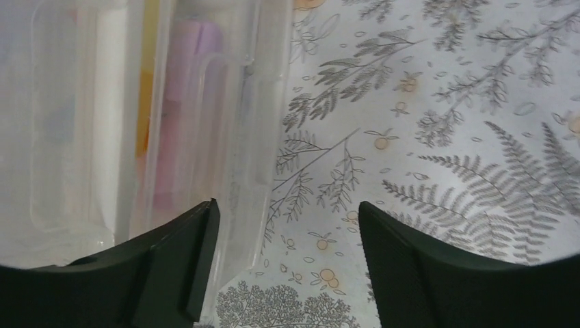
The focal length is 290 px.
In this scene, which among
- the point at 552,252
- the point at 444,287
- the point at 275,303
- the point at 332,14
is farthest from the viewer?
the point at 275,303

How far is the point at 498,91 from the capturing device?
0.572 feet

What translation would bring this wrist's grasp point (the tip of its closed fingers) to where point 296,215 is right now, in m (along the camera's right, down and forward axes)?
(0.006, 0.020, 0.084)

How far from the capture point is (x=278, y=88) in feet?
0.752

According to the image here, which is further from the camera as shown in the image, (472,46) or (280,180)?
(280,180)

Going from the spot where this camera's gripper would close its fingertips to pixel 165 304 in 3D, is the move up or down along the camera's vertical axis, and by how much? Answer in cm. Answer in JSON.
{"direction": "down", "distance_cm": 2.2}

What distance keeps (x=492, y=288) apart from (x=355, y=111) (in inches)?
6.69

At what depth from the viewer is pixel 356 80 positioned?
0.677ft

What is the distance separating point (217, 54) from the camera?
207 millimetres

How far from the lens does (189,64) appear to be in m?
0.201

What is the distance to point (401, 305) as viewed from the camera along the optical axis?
0.092 metres

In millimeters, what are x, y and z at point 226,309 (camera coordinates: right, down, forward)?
(-60, 131, 269)

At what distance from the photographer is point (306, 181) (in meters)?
0.228

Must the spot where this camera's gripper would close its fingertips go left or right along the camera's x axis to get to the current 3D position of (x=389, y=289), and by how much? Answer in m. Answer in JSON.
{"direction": "right", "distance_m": 0.037}

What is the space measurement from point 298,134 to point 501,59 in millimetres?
137

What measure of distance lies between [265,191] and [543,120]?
0.618 ft

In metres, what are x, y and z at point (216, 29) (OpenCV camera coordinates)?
(-0.053, -0.097, 0.205)

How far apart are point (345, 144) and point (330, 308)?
128 millimetres

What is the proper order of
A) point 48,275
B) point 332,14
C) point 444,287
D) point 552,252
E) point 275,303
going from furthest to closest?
point 275,303 → point 332,14 → point 552,252 → point 444,287 → point 48,275

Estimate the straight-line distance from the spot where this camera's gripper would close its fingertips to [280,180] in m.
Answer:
0.088

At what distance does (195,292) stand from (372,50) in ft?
0.592

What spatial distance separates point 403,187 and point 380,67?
0.083m

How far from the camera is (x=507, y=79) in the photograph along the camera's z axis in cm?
17.2

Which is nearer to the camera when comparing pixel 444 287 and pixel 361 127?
pixel 444 287

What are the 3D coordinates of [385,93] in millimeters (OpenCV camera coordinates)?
(64, -50, 200)

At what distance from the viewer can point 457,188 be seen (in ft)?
0.615

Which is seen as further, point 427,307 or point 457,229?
point 457,229
